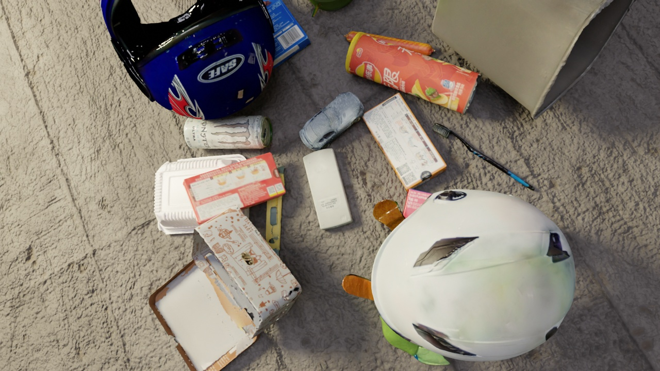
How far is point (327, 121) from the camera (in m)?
0.787
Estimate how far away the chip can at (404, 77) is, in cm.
78.5
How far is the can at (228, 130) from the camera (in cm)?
83.7
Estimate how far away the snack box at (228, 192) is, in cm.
77.9
